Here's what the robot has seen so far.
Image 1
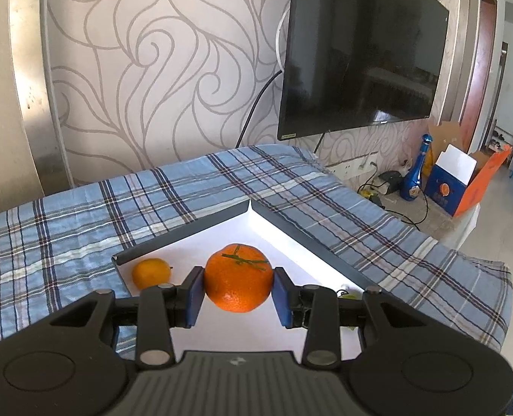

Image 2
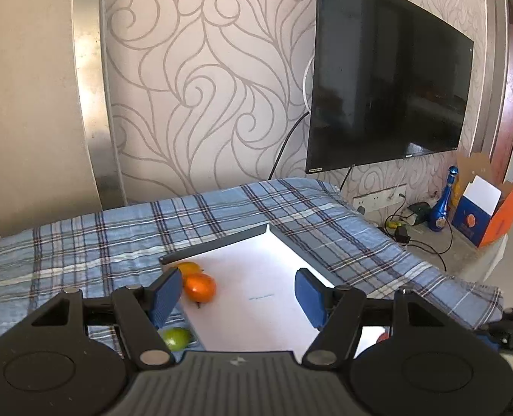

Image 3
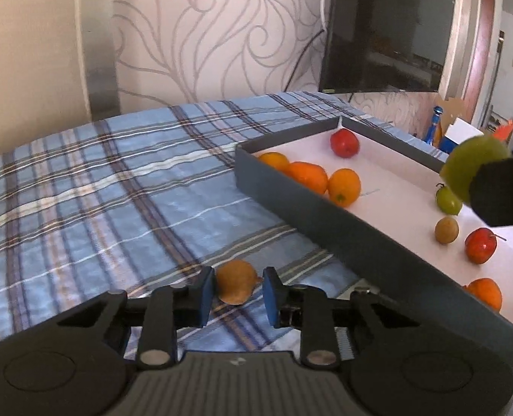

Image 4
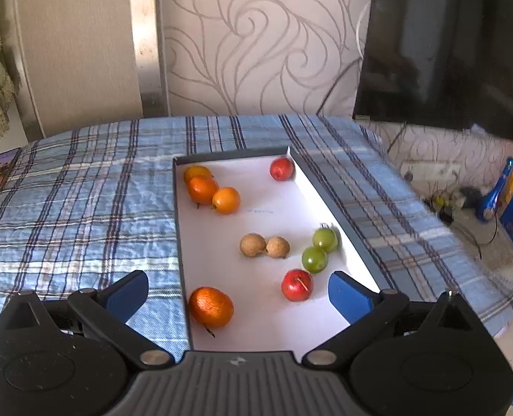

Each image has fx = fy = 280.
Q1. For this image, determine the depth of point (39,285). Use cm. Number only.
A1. 24.4

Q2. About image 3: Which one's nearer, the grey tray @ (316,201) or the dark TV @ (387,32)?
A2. grey tray

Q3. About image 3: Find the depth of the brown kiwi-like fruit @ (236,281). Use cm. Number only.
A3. 13.6

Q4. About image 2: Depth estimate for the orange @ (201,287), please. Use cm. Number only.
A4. 31.9

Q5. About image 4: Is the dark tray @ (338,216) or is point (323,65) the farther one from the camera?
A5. point (323,65)

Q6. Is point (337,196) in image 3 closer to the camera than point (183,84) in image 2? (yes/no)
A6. yes

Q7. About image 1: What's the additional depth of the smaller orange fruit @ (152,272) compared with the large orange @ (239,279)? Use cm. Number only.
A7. 11.3

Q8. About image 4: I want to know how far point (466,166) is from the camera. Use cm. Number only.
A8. 94.8

